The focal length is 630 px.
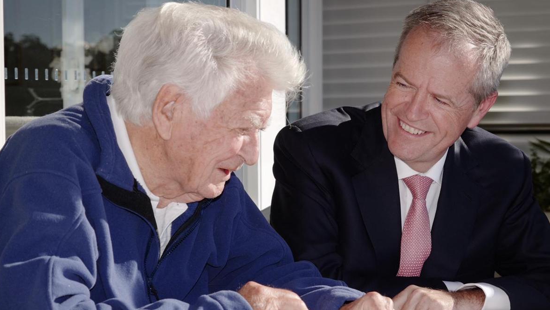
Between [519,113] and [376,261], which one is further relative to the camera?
[519,113]

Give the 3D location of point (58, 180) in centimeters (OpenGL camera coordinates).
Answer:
(-36, -4, -104)

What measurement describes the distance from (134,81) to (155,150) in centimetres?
14

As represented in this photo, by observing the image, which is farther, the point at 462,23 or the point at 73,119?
the point at 462,23

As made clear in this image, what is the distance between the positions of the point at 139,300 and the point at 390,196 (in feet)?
2.81

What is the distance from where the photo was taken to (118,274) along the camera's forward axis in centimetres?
120

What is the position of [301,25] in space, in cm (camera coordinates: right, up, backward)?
(19, 92, -449)

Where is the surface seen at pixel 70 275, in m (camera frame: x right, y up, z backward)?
(-0.33, -0.19, -1.01)

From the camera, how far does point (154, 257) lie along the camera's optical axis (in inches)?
51.5

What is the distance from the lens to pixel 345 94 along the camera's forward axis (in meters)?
4.71

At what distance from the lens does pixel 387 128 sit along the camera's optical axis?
185 centimetres

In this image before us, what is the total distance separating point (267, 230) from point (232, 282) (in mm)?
150

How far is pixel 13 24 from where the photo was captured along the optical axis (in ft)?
5.92

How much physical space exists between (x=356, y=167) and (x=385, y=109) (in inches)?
7.4

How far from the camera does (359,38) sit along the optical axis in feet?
15.3

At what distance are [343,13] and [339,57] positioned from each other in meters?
0.32

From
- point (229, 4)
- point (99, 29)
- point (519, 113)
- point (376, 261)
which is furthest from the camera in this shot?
point (519, 113)

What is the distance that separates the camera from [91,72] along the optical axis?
2156 mm

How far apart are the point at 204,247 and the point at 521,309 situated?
2.77 feet

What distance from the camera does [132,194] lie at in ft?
3.99

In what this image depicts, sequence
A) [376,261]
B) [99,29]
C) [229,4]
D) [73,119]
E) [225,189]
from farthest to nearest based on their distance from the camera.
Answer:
[229,4]
[99,29]
[376,261]
[225,189]
[73,119]

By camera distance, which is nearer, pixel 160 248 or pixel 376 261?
pixel 160 248

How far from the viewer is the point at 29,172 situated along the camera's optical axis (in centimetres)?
102
